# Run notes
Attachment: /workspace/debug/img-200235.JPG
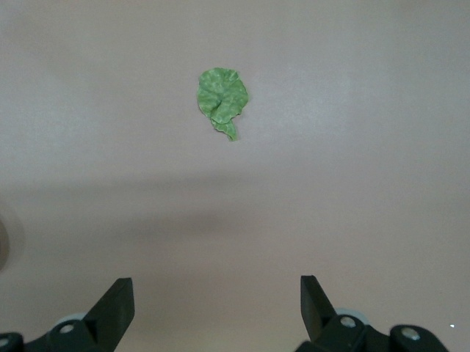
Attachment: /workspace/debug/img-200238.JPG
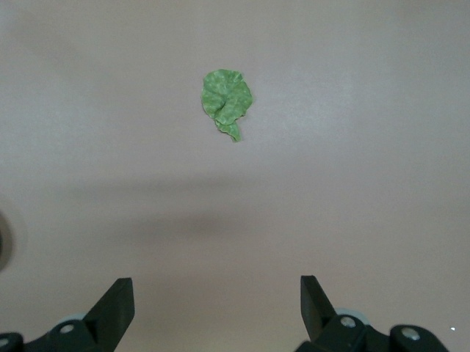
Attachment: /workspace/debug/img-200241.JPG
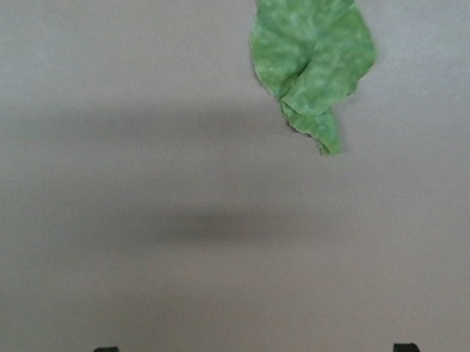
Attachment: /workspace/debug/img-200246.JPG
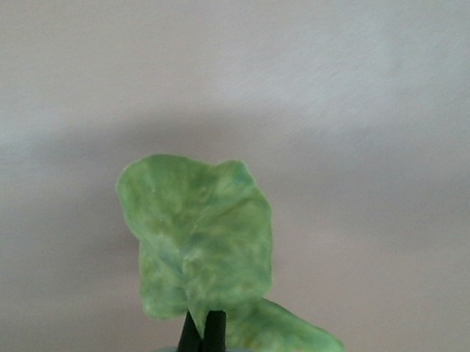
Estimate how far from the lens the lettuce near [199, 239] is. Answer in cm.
15.3 cm
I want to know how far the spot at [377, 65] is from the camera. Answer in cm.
29.5 cm
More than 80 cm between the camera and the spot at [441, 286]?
nope
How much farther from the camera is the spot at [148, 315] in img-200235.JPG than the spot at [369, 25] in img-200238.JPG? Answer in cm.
9.4 cm
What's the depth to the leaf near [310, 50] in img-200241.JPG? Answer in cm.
38.7 cm
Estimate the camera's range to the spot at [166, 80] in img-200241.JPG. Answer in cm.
41.7 cm
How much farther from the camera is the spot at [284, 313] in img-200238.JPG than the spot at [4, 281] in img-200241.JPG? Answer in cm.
15.6 cm
